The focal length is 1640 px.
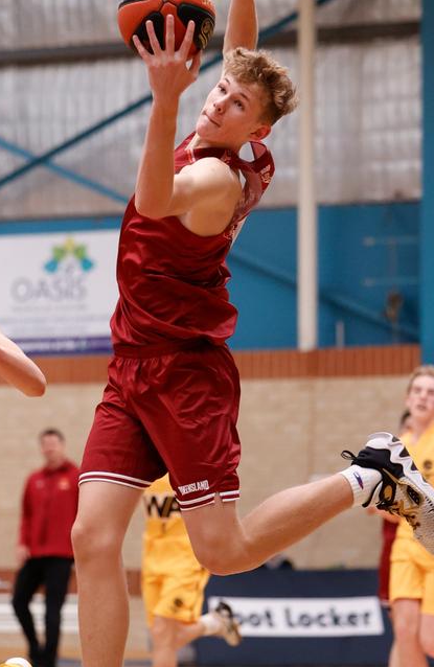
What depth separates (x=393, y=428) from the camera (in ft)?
64.8

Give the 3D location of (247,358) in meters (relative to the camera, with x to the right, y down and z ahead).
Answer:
(0.37, 0.30, 20.09)

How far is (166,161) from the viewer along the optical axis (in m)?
4.85

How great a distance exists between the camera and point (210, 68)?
20779 mm

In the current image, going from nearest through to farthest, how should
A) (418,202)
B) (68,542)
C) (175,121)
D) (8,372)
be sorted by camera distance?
(175,121) < (8,372) < (68,542) < (418,202)

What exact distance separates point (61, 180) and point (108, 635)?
16.8 meters

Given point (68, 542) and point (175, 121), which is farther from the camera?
point (68, 542)

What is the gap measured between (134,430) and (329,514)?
0.80 m

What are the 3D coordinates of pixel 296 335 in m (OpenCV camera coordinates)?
(0.99, 0.02, 20.38)

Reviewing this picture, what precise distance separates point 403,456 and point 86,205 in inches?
626

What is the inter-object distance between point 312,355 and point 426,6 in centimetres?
430

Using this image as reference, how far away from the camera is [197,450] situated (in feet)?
17.7

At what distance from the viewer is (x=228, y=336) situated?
5691mm

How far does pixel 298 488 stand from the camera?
19.3 ft

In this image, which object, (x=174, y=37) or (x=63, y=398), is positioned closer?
(x=174, y=37)

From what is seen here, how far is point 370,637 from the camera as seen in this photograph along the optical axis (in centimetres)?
1630

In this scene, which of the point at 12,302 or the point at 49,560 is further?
the point at 12,302

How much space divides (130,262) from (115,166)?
16.1 metres

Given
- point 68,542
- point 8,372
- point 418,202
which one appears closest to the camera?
point 8,372

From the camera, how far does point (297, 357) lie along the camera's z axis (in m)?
19.8

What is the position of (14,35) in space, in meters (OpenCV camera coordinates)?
(-2.72, -4.00, 22.07)

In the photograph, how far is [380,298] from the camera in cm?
2015

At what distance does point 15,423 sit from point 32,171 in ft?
11.1
